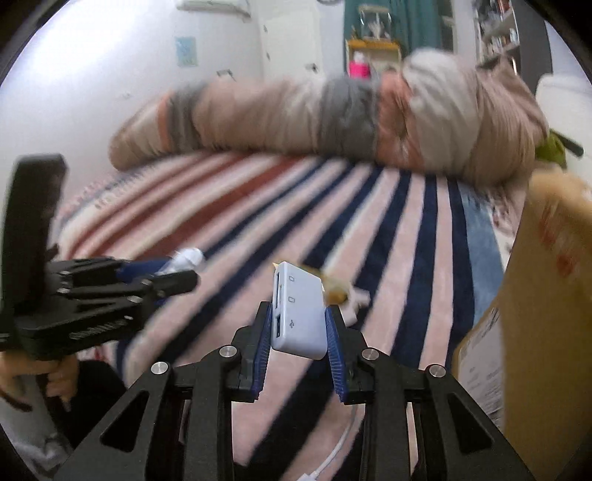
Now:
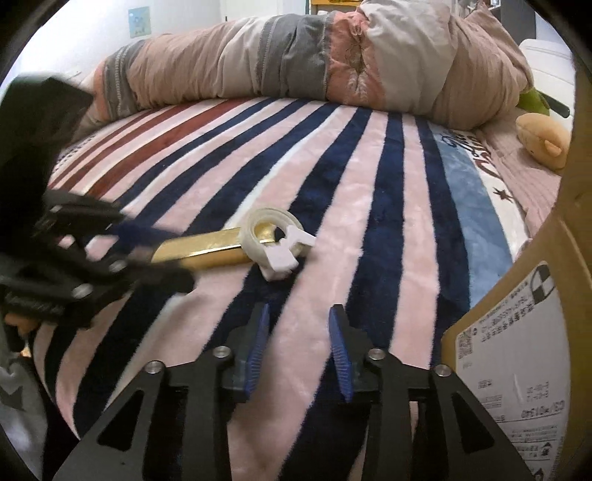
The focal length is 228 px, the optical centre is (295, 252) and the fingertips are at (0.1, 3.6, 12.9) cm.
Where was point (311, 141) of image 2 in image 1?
[370, 209]
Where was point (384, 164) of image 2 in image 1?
[422, 231]
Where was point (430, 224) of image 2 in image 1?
[450, 279]
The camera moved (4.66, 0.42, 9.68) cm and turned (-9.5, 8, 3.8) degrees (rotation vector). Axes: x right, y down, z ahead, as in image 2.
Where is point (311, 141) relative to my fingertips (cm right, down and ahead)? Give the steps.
Same point in image 1: (370, 209)
Lens distortion: too large to triangulate
Depth by eye ≈ 28.0 cm
Right of the camera ≈ 2.1 cm
Down from the camera ≈ -14.9 cm
From the fingertips = (right, down, depth) − fingertips = (2.1, -14.9, 28.0) − (0.1, 3.6, 12.9) = (2.0, -18.5, 15.1) cm
Would closing now pinch that exact spot? no
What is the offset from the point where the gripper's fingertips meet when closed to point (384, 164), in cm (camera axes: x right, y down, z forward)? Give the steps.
Same point in image 1: (422, 231)
Lens distortion: too large to triangulate
Depth by eye ≈ 24.4 cm
Right of the camera ≈ 10.6 cm
Down from the camera ≈ -10.6 cm
From the fingertips = (right, down, depth) − fingertips = (10.6, -10.6, 24.4) − (0.1, 3.6, 12.9) = (10.5, -14.2, 11.5) cm
Would closing now pinch that exact spot? no
